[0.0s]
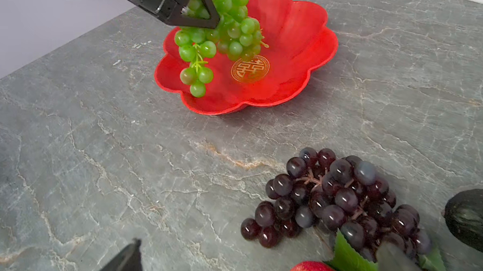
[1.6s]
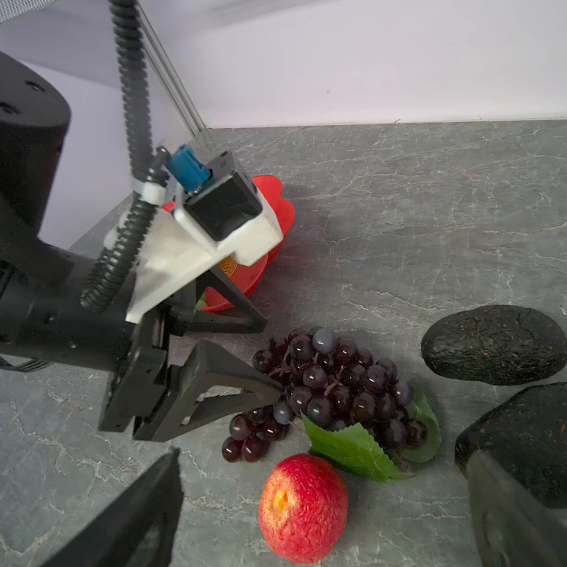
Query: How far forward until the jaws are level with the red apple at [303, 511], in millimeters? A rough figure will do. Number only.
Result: 53
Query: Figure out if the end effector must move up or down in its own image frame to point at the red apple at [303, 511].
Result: down
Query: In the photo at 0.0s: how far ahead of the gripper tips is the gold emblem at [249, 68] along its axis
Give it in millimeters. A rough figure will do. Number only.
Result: 336
